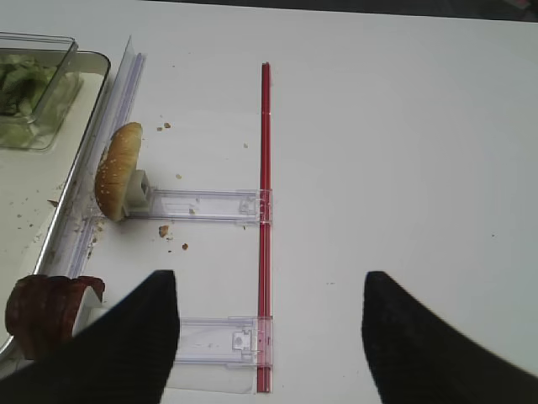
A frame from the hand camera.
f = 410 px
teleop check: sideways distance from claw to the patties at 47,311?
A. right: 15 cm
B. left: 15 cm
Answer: B
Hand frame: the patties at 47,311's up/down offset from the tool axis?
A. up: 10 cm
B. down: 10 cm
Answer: B
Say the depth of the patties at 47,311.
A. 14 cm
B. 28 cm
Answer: B
